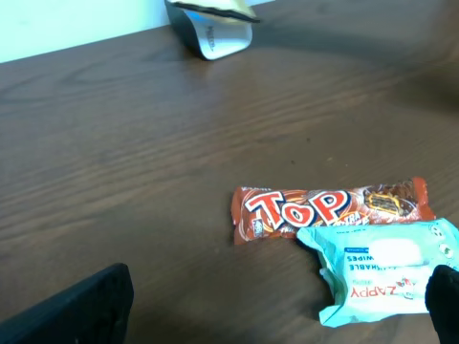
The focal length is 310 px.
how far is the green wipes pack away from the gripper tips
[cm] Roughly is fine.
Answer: 14 centimetres
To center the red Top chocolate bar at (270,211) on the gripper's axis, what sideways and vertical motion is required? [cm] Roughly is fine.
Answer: 1 centimetre left, then 7 centimetres down
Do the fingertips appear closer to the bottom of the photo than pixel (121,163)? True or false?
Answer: True
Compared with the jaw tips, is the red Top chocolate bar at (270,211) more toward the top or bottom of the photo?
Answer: Top
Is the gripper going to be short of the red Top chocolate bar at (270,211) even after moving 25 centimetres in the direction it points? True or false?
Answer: False
